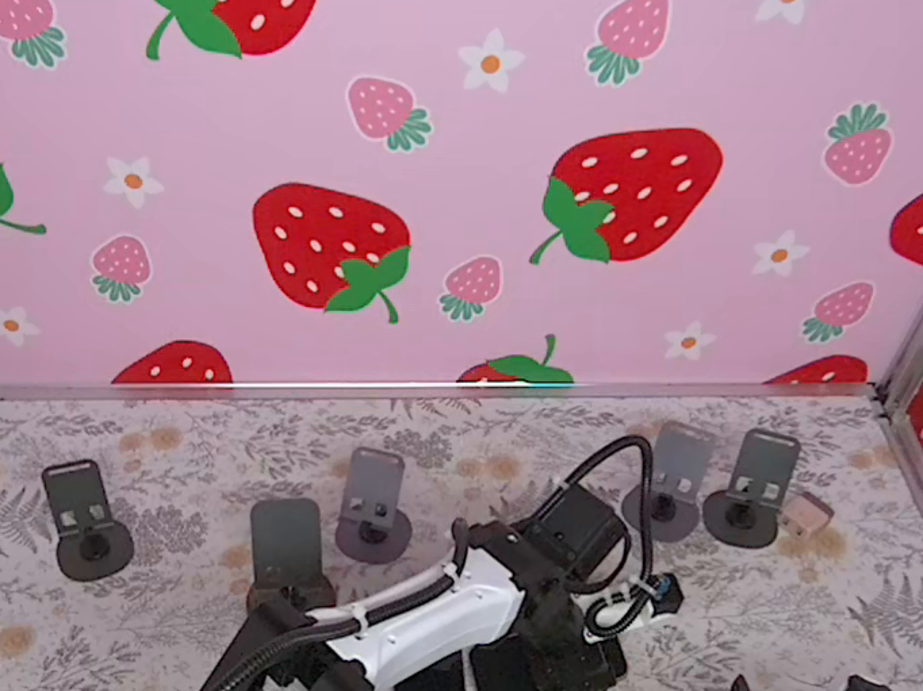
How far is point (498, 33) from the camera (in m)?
0.94
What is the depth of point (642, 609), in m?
0.86
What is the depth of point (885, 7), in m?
0.92
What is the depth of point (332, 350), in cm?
122.4
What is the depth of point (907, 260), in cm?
113.5
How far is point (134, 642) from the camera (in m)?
1.01
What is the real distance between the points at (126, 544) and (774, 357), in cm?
82.9
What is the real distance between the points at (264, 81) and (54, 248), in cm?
32.1
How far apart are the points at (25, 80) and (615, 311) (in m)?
0.69
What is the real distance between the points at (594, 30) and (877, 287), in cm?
48.7
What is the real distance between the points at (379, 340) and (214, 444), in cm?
23.9
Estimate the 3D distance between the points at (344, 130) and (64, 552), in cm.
53.8
